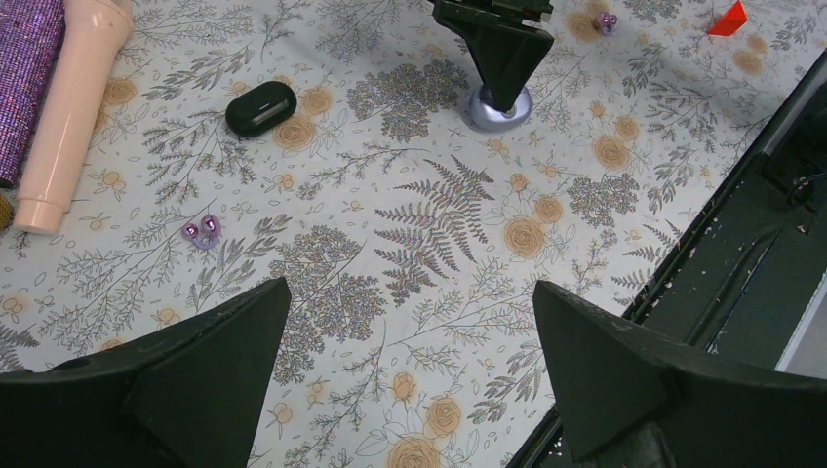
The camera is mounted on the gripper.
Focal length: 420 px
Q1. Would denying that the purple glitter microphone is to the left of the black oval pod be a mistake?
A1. Yes.

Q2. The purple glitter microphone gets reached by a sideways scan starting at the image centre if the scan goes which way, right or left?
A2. Left.

